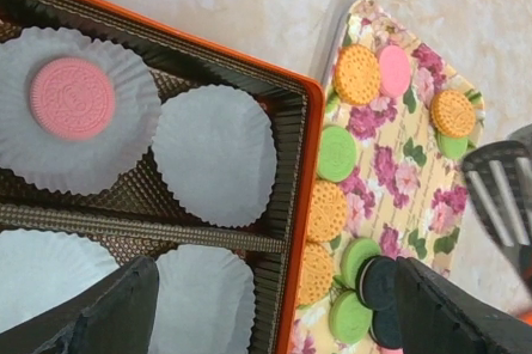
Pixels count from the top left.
Input: Which way should a virtual pan shift the view, right or left, so that the pink cookie @ (73, 89) drifts toward the edge?
Output: right
Input: Drag the pink cookie @ (73, 89) horizontally toward the nearest side edge of the frame. Which of its sides is at the back, left or right?
Output: right
Input: For a time-of-flight sensor at the lens, would the orange cookie @ (359, 73) or the pink cookie @ (73, 89) return its echo later? Answer the pink cookie @ (73, 89) or the orange cookie @ (359, 73).
Output: the orange cookie
Input: If the orange cookie @ (359, 73) were pushed directly toward the centre of the photo, which way would it move in the image, left or right?
Output: left
